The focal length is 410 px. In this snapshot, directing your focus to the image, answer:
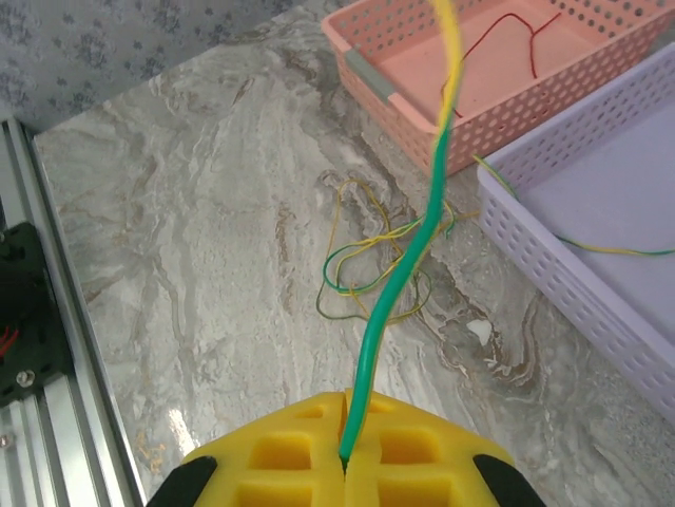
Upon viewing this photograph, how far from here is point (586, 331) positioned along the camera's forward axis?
0.31 metres

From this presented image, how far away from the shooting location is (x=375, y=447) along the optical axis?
0.221ft

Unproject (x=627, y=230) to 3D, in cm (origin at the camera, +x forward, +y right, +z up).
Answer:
(36.0, 25.4, 2.0)

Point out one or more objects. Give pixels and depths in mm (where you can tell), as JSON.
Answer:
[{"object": "cables", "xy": [397, 282]}, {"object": "worktop", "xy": [190, 211], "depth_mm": 441}, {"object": "pink basket", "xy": [417, 100]}]

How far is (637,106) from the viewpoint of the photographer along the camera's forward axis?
38.3cm

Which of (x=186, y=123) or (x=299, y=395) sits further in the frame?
(x=186, y=123)

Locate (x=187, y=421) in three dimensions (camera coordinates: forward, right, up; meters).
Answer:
(0.335, -0.124, -0.137)

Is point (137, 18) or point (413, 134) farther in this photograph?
point (137, 18)

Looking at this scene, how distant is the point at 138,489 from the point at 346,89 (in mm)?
450

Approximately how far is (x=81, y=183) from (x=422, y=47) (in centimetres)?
44.8

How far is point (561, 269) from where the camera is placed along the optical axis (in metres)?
0.29

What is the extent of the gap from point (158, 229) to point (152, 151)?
0.12m

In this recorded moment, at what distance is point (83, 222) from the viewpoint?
456mm

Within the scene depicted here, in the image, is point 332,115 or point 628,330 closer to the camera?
point 628,330

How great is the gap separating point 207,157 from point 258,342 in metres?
0.24

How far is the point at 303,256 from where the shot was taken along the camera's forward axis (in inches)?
15.59

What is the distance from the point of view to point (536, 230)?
0.933 feet

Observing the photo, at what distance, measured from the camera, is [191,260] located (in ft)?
1.35
